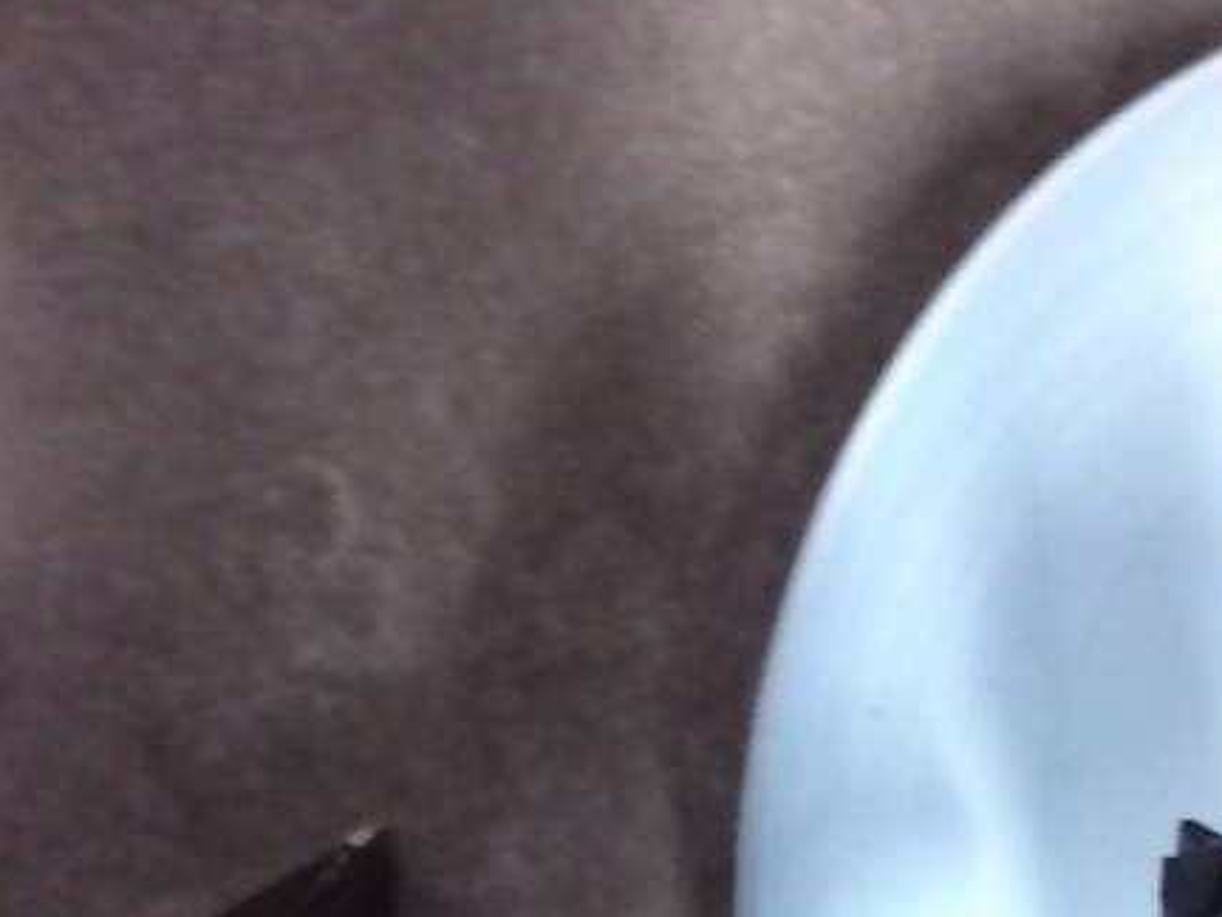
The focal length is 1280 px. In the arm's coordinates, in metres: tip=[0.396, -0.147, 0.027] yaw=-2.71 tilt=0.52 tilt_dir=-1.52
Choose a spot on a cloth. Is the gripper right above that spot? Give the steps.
Cloth: pixel (380, 324)
Going straight down, the gripper lands at: (777, 868)
Gap right in the picture: about -0.043 m
Gap up in the picture: about 0.059 m
Picture right, in the arm's axes = (cos(yaw), sin(yaw)) = (cos(-2.71), sin(-2.71)) = (-0.908, -0.418)
Picture up, in the arm's axes = (-sin(yaw), cos(yaw)) = (0.418, -0.908)
Move = gap right * picture right + gap up * picture up = -0.043 * (-0.908, -0.418) + 0.059 * (0.418, -0.908) = (0.064, -0.036) m
Goal = tip + move = (0.396, -0.147) + (0.064, -0.036) = (0.460, -0.183) m
Length of the move = sqrt(0.064^2 + (-0.036)^2) = 0.073 m
Lined up (within 0.02 m)? 0.073 >= 0.02, so no
